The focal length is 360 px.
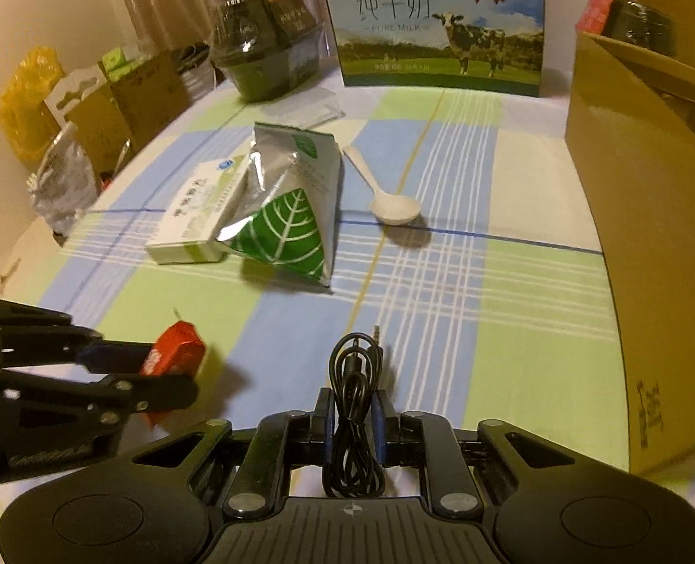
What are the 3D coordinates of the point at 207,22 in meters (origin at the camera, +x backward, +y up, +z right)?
(-1.115, 1.081, -0.570)

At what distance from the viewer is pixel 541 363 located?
172mm

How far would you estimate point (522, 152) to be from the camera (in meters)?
0.296

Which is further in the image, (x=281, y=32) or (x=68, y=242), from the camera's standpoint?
(x=281, y=32)

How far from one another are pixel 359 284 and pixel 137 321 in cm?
17.2

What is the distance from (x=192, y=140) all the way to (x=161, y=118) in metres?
0.772

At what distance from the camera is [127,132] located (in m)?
0.857

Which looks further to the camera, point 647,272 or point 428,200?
point 428,200

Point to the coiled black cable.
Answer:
[353, 412]

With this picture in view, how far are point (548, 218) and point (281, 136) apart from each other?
22.5cm

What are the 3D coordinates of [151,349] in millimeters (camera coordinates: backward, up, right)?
(-166, -34, -103)

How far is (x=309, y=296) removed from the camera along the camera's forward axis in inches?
9.00

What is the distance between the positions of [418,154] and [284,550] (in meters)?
0.320

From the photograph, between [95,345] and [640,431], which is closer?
[640,431]

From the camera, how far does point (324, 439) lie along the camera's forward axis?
89 mm

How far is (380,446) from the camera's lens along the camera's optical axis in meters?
0.091

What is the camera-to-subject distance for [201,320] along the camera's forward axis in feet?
0.759

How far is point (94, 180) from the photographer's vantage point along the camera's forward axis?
85.7 cm
